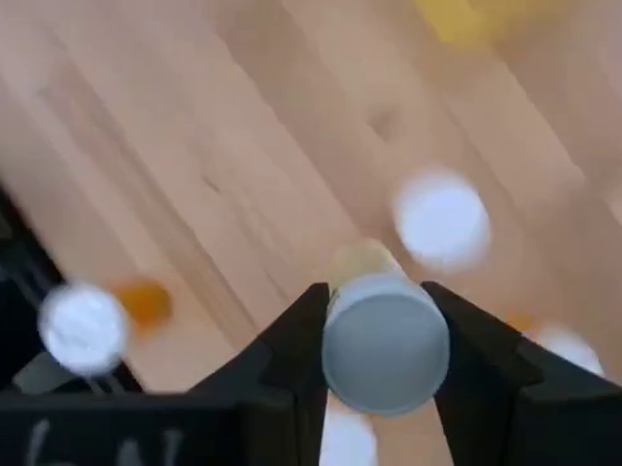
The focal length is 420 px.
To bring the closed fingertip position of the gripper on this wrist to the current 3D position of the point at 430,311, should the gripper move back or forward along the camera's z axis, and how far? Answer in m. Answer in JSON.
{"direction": "back", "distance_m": 0.029}

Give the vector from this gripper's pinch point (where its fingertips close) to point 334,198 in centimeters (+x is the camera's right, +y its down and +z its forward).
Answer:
(-0.1, -4.2, 17.1)

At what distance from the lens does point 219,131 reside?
0.946ft

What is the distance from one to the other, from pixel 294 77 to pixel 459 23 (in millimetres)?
114

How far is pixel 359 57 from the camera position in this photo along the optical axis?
27.7 cm

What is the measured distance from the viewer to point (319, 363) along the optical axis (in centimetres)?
8.2

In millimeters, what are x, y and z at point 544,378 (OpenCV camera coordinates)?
(35, 22, 59)

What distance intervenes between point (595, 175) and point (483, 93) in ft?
0.294

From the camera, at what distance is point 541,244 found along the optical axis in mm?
263

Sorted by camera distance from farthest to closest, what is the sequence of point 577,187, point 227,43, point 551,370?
point 227,43 > point 577,187 > point 551,370

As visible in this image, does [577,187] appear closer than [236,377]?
No

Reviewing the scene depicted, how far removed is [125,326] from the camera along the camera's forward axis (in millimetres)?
229

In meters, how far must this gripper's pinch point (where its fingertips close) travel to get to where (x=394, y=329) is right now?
0.030

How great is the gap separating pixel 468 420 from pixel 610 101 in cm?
27.5

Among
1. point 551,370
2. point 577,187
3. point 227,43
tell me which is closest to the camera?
point 551,370

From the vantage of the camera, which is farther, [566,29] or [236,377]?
[566,29]

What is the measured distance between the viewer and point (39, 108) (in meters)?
0.304

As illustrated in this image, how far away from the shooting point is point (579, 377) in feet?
0.196

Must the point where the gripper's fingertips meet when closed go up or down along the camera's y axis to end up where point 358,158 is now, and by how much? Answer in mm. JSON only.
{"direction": "up", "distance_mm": 68}

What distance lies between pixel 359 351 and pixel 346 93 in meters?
0.231

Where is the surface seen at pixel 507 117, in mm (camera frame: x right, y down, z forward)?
(129, -76, 265)

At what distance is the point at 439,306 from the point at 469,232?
0.125 metres

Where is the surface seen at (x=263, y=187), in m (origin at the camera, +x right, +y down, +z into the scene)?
(-0.031, -0.031, 0.285)

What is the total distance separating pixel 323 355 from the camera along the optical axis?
79 mm

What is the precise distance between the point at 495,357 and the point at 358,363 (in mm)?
25

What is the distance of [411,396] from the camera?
0.079 metres
